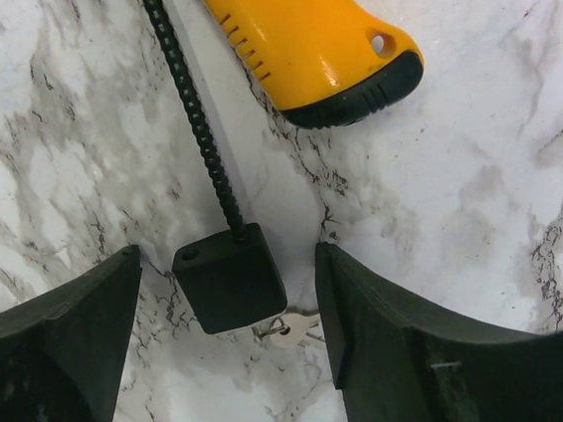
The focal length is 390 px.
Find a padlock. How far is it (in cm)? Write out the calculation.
Pixel: (230, 281)
Edge pixels: (211, 236), (248, 326)
Size in the image = sqrt((248 - 211)^2 + (326 - 236)^2) = 97 px
Physical size ≈ 3.6 cm
Depth = focal length * physical size / size in the image = 390 * 3.6 / 97 = 14.5 cm
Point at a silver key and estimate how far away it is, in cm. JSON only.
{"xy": [294, 325], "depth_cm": 16.8}
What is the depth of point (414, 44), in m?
0.101
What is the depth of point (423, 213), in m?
0.144
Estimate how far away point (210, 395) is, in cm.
19.1
